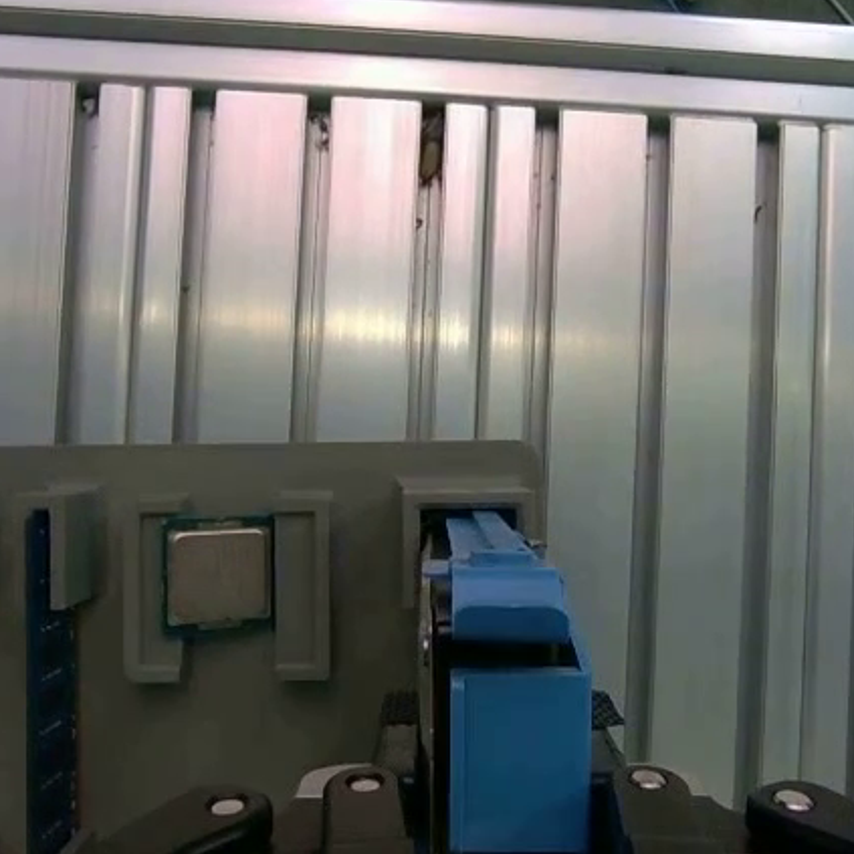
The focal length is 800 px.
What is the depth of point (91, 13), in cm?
27.6
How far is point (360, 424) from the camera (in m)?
0.27
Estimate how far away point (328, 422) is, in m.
0.27
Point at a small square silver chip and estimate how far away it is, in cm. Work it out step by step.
Pixel: (219, 562)
Edges: (168, 575), (269, 575)
Apparent size = 269 - 168 = 101 px
True size ≈ 3.1 cm
Depth = focal length * true size / apparent size = 800 * 3.1 / 101 = 24.6 cm
